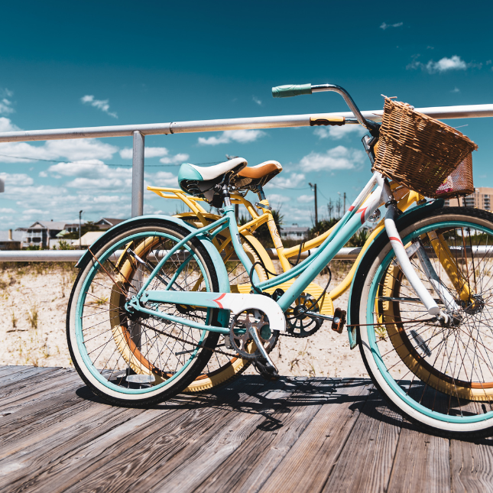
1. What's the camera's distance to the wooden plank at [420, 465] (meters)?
I'd say 1.34 meters.
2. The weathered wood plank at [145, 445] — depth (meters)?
I'd say 1.46 meters.
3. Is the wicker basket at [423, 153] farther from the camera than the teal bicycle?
no
